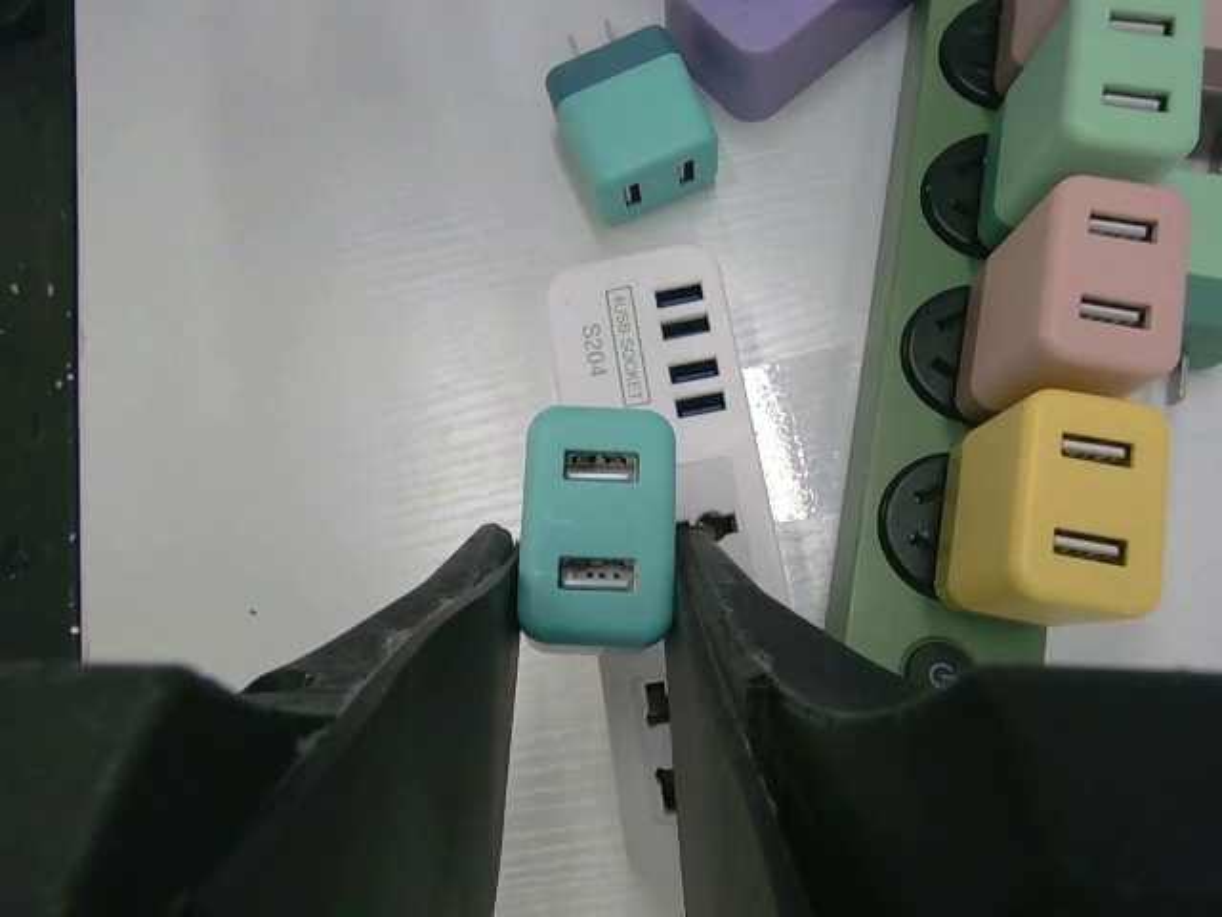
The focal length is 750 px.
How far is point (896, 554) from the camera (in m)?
0.179
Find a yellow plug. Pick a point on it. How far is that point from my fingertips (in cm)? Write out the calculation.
Where the fingertips would meet: at (593, 546), depth ~ 14.9 cm
Yellow plug: at (1054, 511), depth ~ 13.3 cm
Forward = object depth - fingertip depth = 13.3 - 14.9 = -1.6 cm
Right of the fingertips ~ 8.3 cm
Down from the fingertips ~ -0.8 cm
Total distance = sqrt(forward**2 + right**2 + down**2) = sqrt((-1.6)**2 + 8.3**2 + (-0.8)**2) = 8.5 cm
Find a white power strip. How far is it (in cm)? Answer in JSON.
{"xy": [642, 335], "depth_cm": 20.0}
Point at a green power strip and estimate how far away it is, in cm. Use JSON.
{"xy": [881, 616], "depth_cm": 17.8}
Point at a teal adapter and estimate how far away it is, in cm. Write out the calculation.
Location: (638, 134)
Edge pixels: (601, 49), (668, 201)
Size in the image = sqrt((668 - 601)**2 + (201 - 49)**2) = 166 px
Real size ~ 4.9 cm
Depth = focal length * real size / size in the image = 750 * 4.9 / 166 = 22.1 cm
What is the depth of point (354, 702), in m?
0.064
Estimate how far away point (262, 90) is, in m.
0.275
